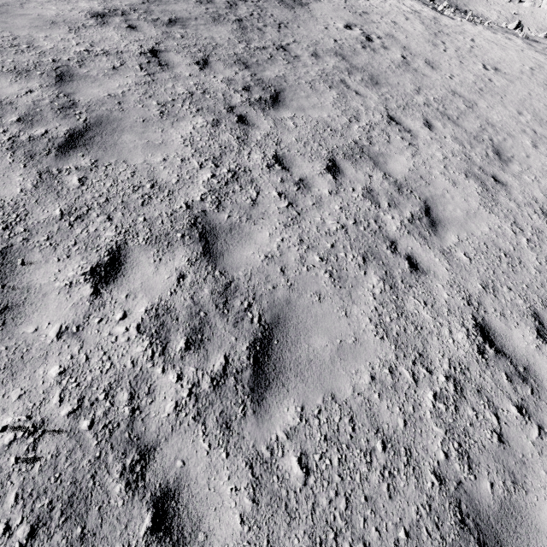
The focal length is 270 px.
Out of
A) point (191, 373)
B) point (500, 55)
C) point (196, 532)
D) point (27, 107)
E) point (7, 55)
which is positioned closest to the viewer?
point (196, 532)

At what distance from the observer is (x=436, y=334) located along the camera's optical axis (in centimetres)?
353

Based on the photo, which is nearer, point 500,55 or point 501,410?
point 501,410

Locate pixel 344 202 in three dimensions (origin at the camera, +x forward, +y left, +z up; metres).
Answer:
(4.64, -1.20, 1.21)

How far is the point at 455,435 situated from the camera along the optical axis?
2859 mm

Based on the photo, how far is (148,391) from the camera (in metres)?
2.43

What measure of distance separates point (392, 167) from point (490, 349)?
12.5ft

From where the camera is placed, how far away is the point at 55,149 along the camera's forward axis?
372cm

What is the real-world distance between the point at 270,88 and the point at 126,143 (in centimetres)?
392

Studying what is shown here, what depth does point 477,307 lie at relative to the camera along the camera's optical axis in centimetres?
394

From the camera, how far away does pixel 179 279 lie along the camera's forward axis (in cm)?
310

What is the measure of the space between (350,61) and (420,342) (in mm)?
9462

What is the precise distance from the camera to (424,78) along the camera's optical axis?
30.7 feet

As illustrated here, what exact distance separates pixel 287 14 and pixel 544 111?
32.4 ft

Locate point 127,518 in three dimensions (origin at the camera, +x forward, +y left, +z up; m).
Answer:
(1.97, 1.05, -1.76)

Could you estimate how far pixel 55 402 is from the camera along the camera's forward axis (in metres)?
2.23

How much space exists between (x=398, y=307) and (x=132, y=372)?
3206 mm

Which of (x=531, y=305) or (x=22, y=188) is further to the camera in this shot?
(x=531, y=305)

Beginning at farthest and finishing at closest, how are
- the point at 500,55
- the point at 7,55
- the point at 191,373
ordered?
the point at 500,55 > the point at 7,55 > the point at 191,373

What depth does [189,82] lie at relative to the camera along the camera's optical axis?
5.65 metres

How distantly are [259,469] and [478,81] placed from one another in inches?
554

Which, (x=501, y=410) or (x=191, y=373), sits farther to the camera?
(x=501, y=410)

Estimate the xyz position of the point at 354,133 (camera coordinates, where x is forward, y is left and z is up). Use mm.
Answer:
(6129, -1810, 3131)
